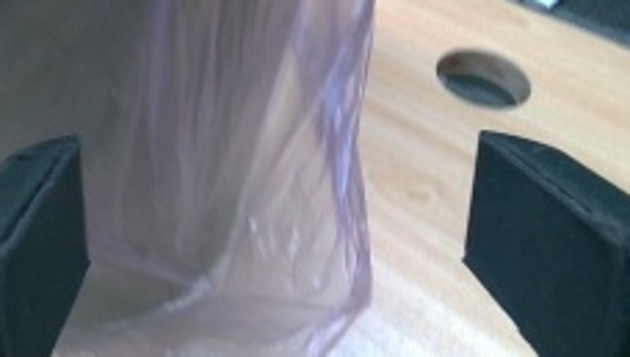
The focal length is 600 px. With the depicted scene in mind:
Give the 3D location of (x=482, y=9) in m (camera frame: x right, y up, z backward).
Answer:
(0.102, 0.105, -0.383)

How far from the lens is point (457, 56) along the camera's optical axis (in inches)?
13.95

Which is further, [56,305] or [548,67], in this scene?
[548,67]

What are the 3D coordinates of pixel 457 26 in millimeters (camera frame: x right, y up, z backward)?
(84, 91, -368)

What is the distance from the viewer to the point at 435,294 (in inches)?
9.66

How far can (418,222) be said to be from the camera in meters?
0.268

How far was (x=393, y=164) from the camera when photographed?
0.287 m

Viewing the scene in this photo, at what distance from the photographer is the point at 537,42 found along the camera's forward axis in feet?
1.201

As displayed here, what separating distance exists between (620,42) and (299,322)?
60.92 inches

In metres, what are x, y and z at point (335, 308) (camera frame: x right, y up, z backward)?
(0.007, -0.049, -0.236)

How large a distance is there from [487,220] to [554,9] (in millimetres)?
1662

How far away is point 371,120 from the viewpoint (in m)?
0.305

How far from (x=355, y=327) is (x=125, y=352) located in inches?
3.32

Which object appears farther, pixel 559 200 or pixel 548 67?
pixel 548 67

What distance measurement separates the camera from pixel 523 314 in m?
0.094

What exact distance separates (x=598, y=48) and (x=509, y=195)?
0.315 meters

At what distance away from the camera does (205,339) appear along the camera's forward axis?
0.734 feet

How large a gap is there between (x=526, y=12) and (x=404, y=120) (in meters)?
0.138

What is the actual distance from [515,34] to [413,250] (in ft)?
0.583

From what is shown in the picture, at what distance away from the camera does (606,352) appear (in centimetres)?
7.7
